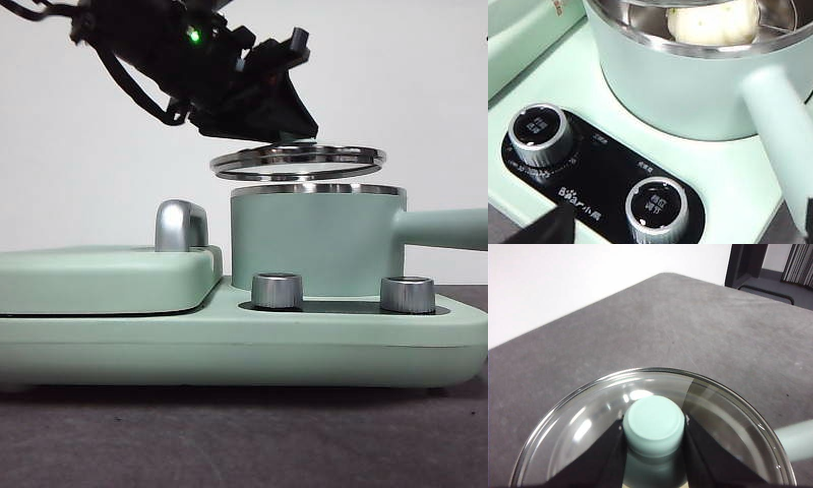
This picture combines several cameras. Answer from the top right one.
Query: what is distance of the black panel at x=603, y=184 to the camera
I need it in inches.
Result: 11.6 inches
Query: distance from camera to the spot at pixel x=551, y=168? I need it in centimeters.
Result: 29.9 centimeters
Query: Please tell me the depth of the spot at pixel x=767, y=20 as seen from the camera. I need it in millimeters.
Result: 318 millimeters
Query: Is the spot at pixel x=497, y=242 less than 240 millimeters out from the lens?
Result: Nope
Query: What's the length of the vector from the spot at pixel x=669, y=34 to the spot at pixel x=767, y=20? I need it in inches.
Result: 2.5 inches
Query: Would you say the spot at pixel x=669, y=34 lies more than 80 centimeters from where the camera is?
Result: Nope
